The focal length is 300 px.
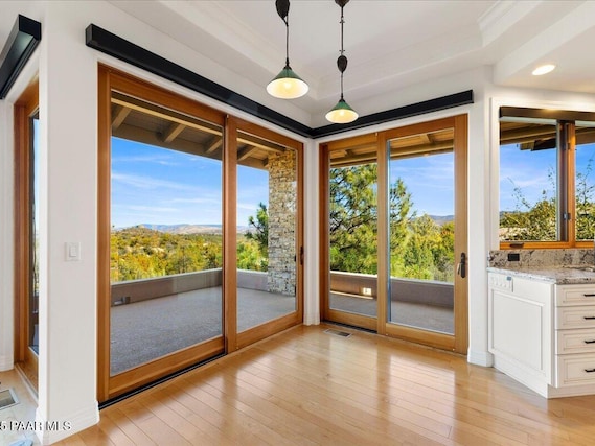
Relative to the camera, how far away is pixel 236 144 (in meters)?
3.42

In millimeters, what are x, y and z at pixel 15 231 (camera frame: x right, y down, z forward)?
(-2841, 84, 3027)

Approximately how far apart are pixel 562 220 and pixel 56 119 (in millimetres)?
4779

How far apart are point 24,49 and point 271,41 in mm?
2044

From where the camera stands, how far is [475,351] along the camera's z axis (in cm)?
305

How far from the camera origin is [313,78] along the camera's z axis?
12.5 feet

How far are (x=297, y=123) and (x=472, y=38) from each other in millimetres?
2138

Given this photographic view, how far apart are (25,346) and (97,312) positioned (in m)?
1.56

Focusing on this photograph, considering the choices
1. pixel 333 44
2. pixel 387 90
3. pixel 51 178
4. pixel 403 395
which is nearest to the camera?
pixel 51 178

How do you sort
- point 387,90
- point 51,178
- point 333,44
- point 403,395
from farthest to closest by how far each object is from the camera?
1. point 387,90
2. point 333,44
3. point 403,395
4. point 51,178

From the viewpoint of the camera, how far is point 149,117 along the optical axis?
2.68 metres

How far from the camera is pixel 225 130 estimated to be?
3287 millimetres

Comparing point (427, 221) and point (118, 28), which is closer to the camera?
point (118, 28)

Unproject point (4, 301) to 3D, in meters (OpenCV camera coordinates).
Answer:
(-2.90, 0.78, 2.98)

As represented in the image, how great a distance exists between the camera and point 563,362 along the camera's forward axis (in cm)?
237

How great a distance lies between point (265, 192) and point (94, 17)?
2318 mm

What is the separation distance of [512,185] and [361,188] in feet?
5.76

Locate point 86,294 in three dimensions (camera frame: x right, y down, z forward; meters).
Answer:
(-1.51, 0.51, 2.14)

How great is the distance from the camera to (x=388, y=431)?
203 cm

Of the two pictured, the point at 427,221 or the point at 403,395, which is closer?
the point at 403,395

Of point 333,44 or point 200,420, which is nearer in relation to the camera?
point 200,420

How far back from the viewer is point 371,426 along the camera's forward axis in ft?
6.85

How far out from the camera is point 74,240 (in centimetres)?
209
